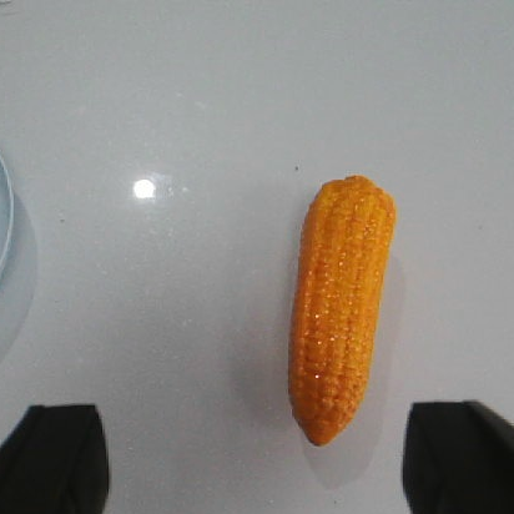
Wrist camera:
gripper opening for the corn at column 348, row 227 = 4.0 centimetres
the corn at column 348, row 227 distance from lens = 30.4 centimetres
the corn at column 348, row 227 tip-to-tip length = 13.5 centimetres
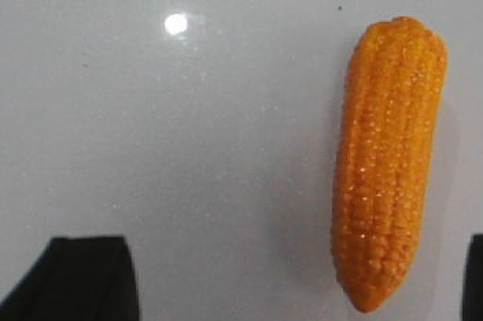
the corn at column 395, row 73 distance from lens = 30.8 centimetres
